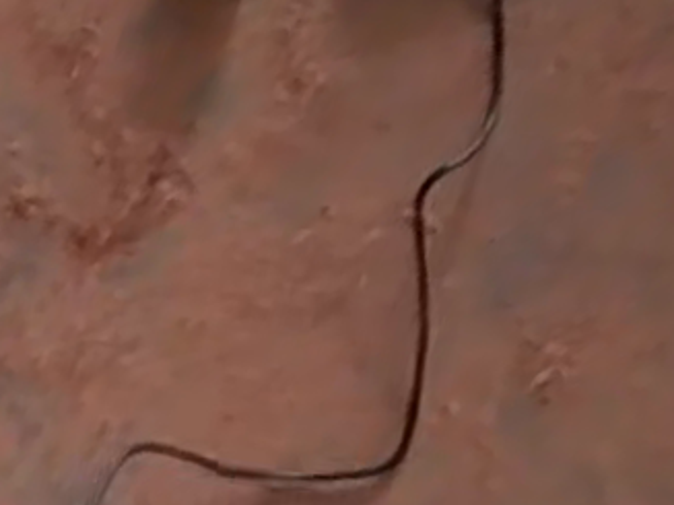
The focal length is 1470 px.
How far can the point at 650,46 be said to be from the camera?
3.654ft

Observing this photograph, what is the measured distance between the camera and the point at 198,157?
3.561ft

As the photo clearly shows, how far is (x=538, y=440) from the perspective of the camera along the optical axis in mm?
1088

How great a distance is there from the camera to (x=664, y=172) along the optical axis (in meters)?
1.104

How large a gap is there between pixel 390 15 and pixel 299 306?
0.226m

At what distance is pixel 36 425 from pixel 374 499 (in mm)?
253

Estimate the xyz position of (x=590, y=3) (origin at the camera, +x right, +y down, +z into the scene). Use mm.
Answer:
(188, -187, 1117)

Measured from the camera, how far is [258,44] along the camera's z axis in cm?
109.2

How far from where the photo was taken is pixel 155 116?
108.1 cm

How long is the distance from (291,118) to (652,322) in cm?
30.1

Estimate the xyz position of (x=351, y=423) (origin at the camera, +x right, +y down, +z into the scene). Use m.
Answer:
(0.010, 0.125, 1.088)

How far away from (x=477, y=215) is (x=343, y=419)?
0.180m

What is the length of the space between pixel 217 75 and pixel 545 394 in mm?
334

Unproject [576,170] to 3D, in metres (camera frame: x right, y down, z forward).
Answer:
(0.175, -0.061, 1.110)

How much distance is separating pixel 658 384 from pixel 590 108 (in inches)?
8.13

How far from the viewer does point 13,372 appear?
41.99 inches

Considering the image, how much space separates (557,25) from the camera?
111.7cm

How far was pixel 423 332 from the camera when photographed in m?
1.086
